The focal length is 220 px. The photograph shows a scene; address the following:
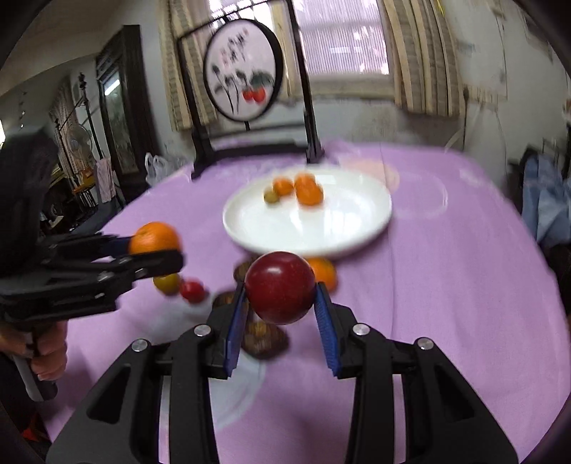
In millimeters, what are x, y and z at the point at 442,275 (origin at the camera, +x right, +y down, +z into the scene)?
(185, 49, 203)

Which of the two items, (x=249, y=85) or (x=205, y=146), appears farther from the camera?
(x=205, y=146)

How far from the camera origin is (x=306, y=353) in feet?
0.583

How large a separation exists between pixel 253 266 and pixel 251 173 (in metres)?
0.446

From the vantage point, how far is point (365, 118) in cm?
93.1

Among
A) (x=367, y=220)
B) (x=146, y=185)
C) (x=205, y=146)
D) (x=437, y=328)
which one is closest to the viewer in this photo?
(x=437, y=328)

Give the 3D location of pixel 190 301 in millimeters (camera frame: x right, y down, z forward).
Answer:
(-111, 82, 241)

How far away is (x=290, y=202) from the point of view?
384 mm

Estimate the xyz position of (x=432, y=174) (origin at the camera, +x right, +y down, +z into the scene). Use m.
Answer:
(0.314, -0.124, 0.371)

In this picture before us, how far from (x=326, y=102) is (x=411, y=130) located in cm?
45.4

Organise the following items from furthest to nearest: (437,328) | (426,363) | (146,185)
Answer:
(146,185) → (437,328) → (426,363)

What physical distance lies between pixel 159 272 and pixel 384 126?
113.0 centimetres

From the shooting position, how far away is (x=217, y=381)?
0.163m

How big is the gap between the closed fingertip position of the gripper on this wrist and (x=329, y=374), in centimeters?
9.5

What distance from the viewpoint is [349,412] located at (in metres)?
0.124

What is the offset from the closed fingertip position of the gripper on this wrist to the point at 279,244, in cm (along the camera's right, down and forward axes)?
(-0.5, -2.2, 16.8)

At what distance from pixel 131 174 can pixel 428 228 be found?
1.987m

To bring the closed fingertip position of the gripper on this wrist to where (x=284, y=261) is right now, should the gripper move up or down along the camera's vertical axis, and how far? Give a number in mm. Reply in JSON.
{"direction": "up", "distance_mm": 23}

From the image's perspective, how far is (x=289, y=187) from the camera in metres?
0.390

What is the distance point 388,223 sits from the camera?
0.294 meters

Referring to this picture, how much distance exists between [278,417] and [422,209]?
0.338 m

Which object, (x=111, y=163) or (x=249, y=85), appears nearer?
(x=249, y=85)

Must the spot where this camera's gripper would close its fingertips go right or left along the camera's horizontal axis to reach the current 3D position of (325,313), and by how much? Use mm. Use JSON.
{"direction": "right", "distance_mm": 18}

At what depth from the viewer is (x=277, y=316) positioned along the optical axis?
10.5 centimetres

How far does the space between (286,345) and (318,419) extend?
78mm

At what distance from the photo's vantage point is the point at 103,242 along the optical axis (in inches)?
5.51

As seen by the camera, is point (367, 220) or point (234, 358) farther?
point (367, 220)
